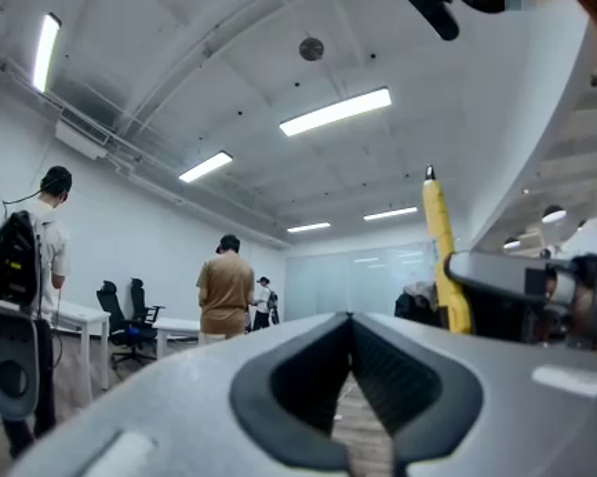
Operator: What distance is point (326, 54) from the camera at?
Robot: The depth is 1719 mm.
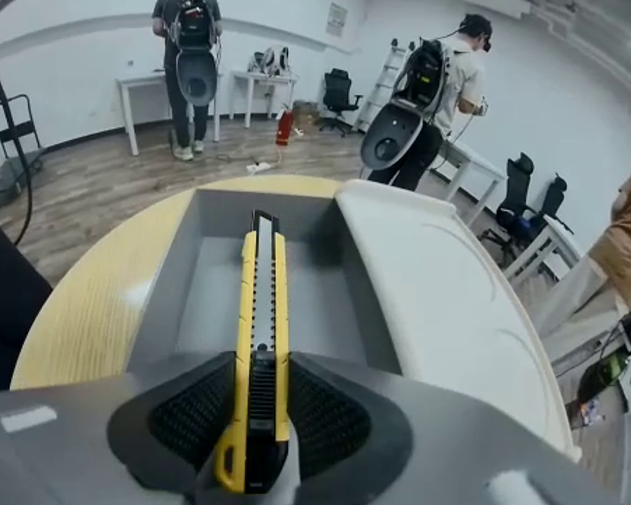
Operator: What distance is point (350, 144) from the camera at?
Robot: The depth is 3144 mm.
